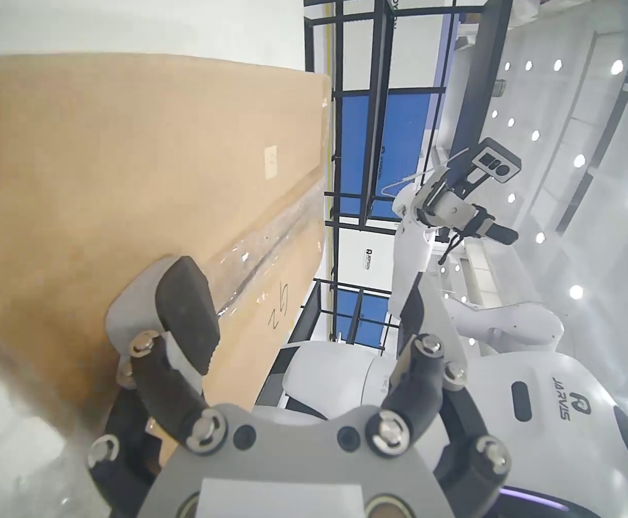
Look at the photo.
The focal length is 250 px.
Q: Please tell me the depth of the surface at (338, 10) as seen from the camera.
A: Around 2.30 m.
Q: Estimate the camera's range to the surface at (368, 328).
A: It's 3.45 m away.
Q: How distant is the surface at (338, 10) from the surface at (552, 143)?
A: That's roughly 3.98 m.
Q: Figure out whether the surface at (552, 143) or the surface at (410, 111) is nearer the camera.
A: Should be the surface at (410, 111).
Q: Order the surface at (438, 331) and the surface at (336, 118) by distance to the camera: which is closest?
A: The surface at (438, 331), by the look of it.
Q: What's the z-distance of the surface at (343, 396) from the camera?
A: It's 0.51 m away.
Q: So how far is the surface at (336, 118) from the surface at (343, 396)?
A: About 3.11 m, straight-line.
